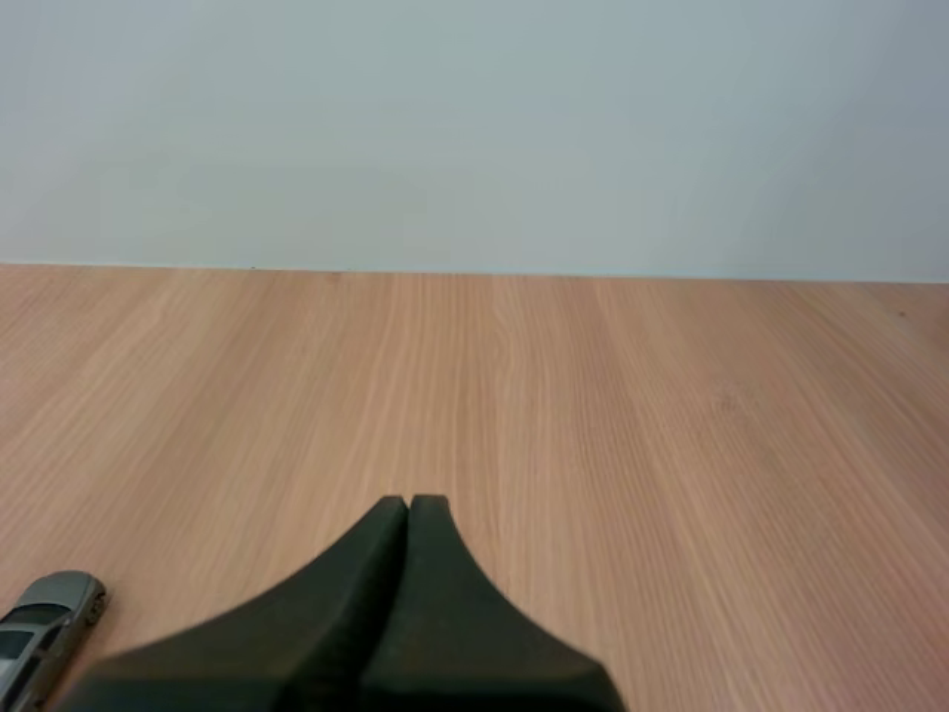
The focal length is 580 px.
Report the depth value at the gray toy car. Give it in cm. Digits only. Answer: 20.9
